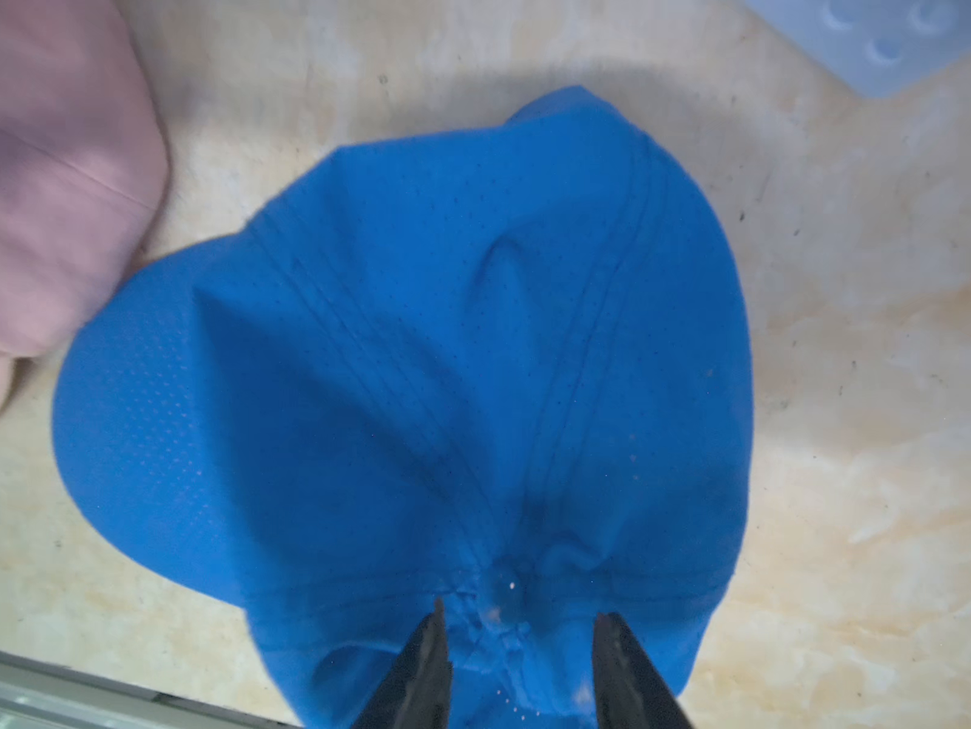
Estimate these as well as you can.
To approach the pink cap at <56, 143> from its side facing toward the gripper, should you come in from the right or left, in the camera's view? Right
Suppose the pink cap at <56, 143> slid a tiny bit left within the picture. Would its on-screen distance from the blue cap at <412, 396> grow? Yes
